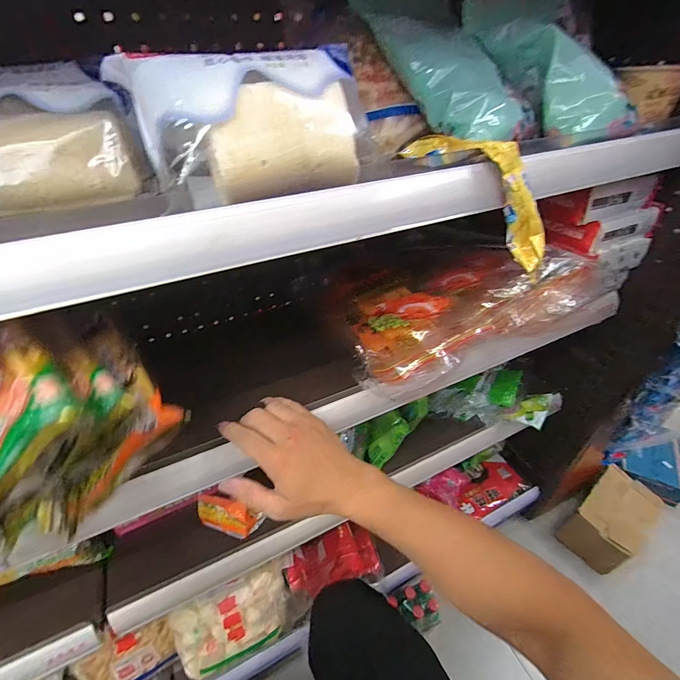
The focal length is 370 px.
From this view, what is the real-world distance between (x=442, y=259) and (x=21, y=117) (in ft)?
1.53

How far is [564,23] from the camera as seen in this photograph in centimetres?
50.0

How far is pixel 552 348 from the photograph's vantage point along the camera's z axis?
33.13 inches

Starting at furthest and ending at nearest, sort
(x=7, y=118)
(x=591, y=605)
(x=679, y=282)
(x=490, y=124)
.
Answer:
(x=679, y=282)
(x=490, y=124)
(x=591, y=605)
(x=7, y=118)

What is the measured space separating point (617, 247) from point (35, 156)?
735 millimetres

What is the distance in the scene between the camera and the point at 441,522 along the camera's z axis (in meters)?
0.36

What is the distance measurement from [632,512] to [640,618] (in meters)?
0.24

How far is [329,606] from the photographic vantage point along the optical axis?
0.64 m

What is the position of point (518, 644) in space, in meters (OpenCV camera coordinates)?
(0.163, 0.278, 0.330)

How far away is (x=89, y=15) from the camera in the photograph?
1.165 ft

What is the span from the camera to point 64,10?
34.7 centimetres

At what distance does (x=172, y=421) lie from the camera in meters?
0.31

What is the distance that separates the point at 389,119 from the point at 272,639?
2.895ft

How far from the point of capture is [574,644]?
0.30 metres

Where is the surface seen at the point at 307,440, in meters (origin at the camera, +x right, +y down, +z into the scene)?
(-0.032, 0.100, 0.359)

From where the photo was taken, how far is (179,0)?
14.81 inches

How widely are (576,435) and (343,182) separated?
36.32 inches

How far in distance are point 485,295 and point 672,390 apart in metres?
0.40

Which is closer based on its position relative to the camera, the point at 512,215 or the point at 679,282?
the point at 512,215

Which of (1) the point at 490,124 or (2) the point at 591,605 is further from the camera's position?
(1) the point at 490,124

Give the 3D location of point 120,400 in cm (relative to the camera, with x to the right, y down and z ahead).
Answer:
(-16.1, 4.5, 26.5)

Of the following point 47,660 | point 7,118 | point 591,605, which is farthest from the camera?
point 47,660

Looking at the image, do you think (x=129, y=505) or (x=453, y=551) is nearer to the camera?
(x=453, y=551)
